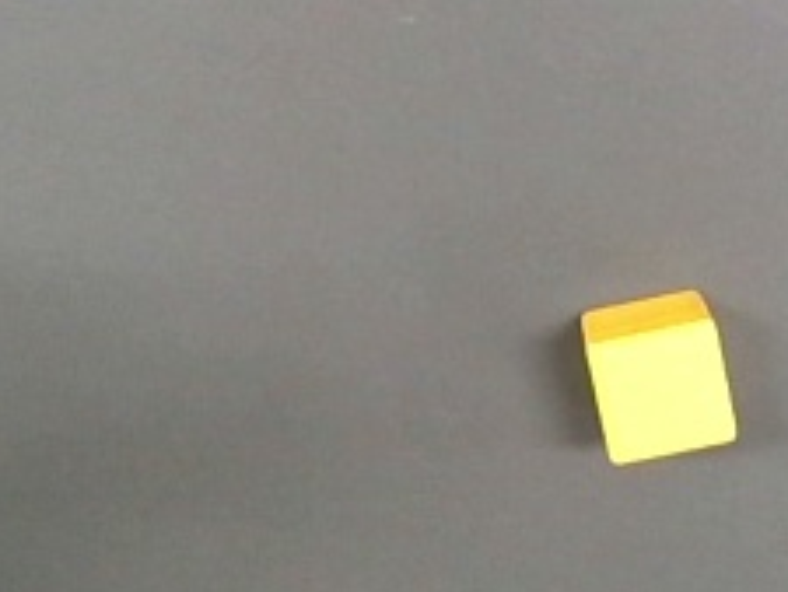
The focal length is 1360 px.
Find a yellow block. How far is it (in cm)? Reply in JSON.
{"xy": [653, 348], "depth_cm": 51.6}
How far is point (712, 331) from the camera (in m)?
0.517
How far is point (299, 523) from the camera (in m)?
0.581
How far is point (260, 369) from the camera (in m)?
0.571
